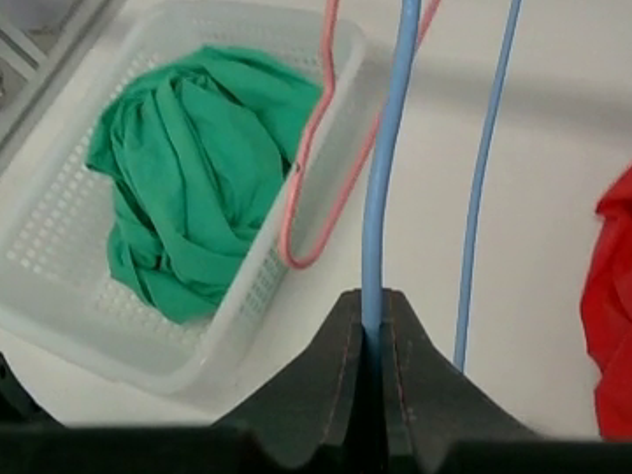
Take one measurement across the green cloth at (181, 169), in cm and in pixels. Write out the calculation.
True size ≈ 24.5 cm
Edge pixels: (122, 282), (245, 49)
Apparent size = sqrt((245 - 122)^2 + (282 - 49)^2) = 263 px
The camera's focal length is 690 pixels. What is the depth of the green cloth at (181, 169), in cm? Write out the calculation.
Depth = focal length * true size / apparent size = 690 * 24.5 / 263 = 64.3 cm
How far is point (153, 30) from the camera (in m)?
0.683
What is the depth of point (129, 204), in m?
0.606
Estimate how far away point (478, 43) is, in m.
0.682
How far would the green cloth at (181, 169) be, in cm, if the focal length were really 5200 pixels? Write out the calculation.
Depth = focal length * true size / apparent size = 5200 * 24.5 / 263 = 484.4 cm
